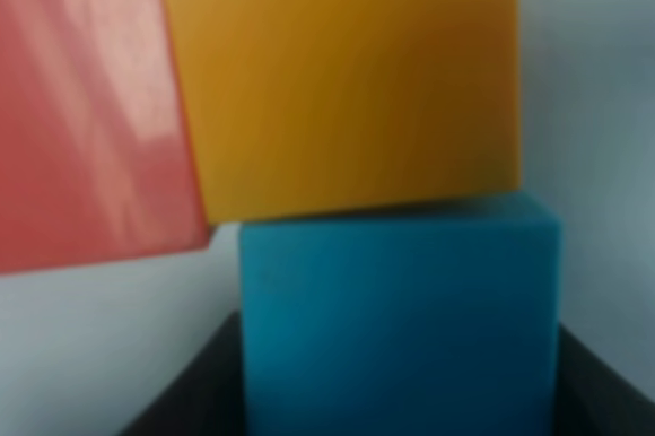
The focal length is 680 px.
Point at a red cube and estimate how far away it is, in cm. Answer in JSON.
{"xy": [84, 89], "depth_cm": 8.4}
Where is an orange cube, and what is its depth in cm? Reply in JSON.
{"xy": [341, 54], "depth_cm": 8.3}
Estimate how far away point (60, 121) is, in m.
0.09
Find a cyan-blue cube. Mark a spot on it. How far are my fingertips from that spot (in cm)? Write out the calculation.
Where the fingertips would meet: at (377, 345), depth ≈ 12.0 cm
Cyan-blue cube: at (400, 327), depth ≈ 9.1 cm
Forward = object depth - fingertip depth = 9.1 - 12.0 = -2.9 cm
Right of the fingertips ≈ 0.2 cm
Down from the fingertips ≈ -1.0 cm
Straight-line distance = √(forward² + right² + down²) = √((-2.9)² + 0.2² + (-1.0)²) = 3.1 cm
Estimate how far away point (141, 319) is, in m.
0.12
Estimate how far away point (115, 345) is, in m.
0.11
